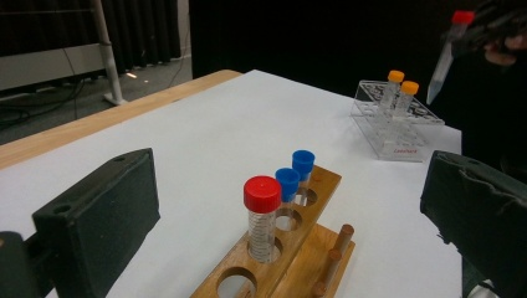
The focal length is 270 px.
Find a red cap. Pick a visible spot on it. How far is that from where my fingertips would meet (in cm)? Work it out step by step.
Where the fingertips would meet: pixel (286, 167), depth ≈ 11.4 cm
Red cap: pixel (262, 190), depth ≈ 14.7 cm
Forward = object depth − fingertip depth = 14.7 − 11.4 = 3.3 cm
Right of the fingertips ≈ -1.0 cm
Down from the fingertips ≈ 1.5 cm
Total distance = √(forward² + right² + down²) = √(3.3² + (-1.0)² + 1.5²) = 3.8 cm
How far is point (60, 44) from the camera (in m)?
1.777
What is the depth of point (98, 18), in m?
1.500
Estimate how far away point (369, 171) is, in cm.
39.8
